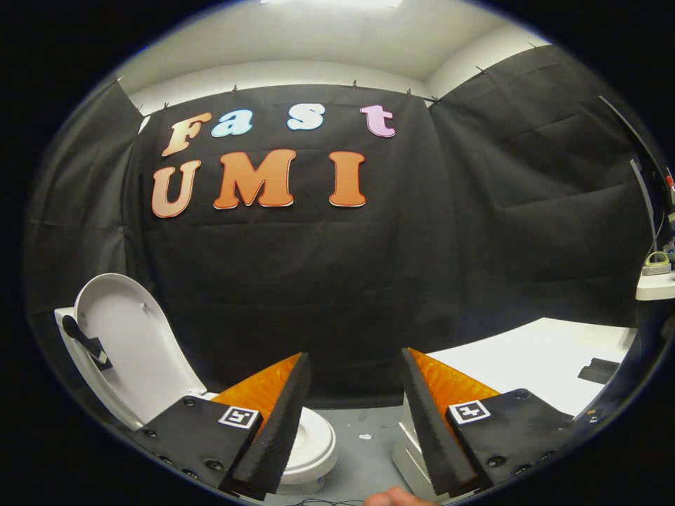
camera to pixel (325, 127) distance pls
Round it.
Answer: 110 cm
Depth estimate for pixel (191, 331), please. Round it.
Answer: 98 cm
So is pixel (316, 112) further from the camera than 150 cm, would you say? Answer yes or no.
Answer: no
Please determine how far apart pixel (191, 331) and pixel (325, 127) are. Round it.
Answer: 146 cm
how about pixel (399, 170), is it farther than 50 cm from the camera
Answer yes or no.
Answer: yes
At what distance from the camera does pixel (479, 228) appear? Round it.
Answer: 100 cm
